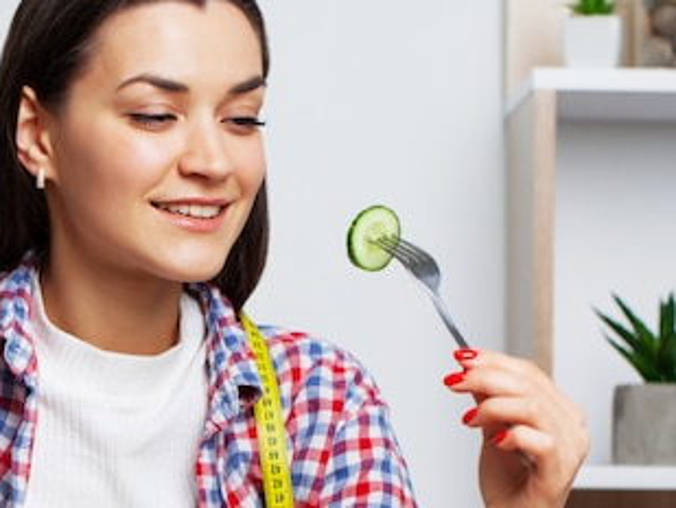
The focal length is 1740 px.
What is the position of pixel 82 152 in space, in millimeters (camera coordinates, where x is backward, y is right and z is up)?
(-1632, -241, 96)

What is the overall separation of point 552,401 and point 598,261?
1272 millimetres

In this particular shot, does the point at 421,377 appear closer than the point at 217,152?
No

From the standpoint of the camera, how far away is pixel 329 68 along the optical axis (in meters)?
2.52

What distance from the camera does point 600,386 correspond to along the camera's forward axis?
255 centimetres

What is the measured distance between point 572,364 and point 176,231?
42.4 inches

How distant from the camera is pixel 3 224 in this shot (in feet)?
5.84

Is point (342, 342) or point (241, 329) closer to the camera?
point (241, 329)

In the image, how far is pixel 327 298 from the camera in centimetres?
251

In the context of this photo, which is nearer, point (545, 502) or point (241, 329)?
point (545, 502)

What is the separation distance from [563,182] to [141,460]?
1078 mm

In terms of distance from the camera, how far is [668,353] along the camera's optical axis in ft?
7.85

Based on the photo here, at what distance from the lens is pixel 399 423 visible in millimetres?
2512

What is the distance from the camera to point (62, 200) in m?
1.72

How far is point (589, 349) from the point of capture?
256cm

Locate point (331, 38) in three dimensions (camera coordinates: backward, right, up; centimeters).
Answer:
(-252, -1, 31)

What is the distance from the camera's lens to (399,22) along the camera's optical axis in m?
2.54

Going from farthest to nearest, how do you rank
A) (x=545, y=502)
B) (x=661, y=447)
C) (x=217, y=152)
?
1. (x=661, y=447)
2. (x=217, y=152)
3. (x=545, y=502)

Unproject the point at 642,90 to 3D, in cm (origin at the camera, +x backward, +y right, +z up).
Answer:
(-232, 40, 21)

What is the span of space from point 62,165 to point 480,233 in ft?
3.24

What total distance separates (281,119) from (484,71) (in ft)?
1.01

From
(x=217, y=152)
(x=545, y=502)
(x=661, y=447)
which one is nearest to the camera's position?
(x=545, y=502)

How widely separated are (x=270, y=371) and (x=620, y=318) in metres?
0.94
